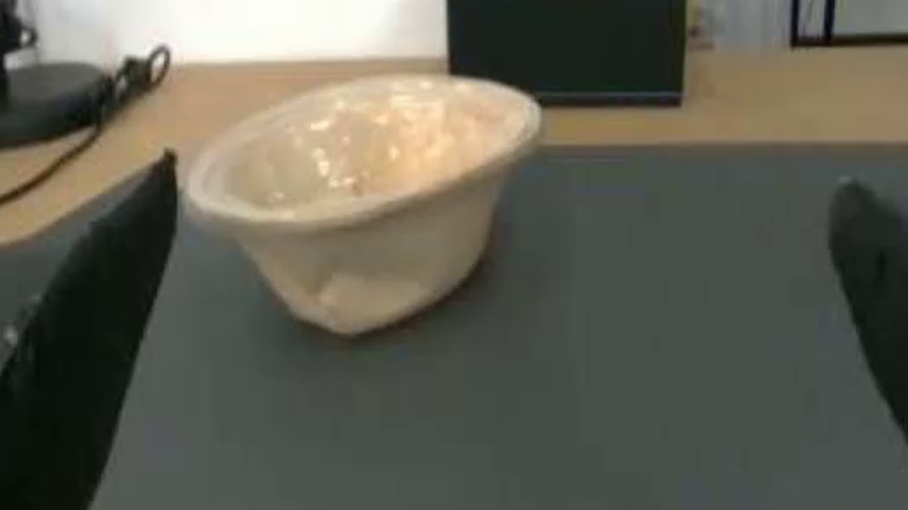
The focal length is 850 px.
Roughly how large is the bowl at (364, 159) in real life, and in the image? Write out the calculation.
Physical size: about 13.8 cm
Edge pixels: (299, 97), (474, 266)
Size in the image = sqrt((474 - 299)^2 + (266 - 97)^2) = 243 px
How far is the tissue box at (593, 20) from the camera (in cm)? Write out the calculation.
Physical size: about 19.8 cm
Edge pixels: (447, 20), (685, 20)
Size in the image = 685 - 447 = 238 px
Distance from the camera = focal length * physical size / size in the image = 850 * 19.8 / 238 = 70.7 cm
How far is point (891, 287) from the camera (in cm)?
11.4
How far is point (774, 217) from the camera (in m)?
0.549
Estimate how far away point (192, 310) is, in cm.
49.6
